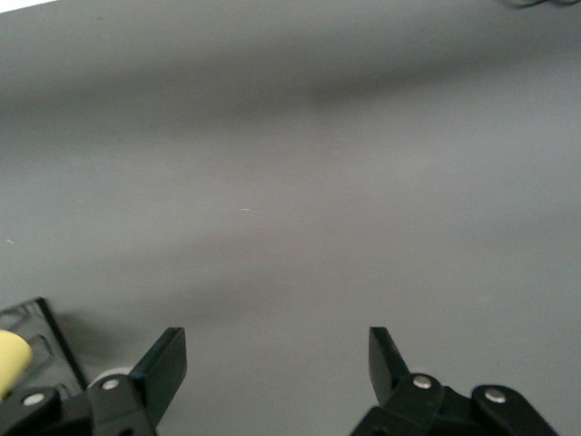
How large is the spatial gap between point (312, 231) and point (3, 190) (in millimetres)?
454

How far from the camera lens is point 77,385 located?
0.561m

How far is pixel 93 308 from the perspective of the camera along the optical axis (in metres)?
0.537

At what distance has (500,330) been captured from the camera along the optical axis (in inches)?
20.48

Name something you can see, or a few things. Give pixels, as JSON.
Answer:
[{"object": "yellow cup", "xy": [12, 358]}]

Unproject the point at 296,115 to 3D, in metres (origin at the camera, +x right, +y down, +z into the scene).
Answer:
(0.005, -0.139, 0.471)

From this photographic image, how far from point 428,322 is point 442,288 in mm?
56

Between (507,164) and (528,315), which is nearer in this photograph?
(507,164)

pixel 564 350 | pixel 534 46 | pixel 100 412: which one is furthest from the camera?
pixel 564 350

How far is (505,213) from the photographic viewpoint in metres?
0.486

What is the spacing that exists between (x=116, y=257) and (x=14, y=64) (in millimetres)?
294

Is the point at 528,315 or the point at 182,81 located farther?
the point at 528,315

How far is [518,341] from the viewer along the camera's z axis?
0.522 m

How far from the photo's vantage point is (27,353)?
0.444m

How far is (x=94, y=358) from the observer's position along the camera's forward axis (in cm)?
55.3

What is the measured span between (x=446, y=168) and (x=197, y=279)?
1.271ft

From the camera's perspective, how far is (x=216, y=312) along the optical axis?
1.739 feet

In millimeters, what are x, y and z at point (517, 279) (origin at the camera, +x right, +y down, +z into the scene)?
(326, 87, 504)
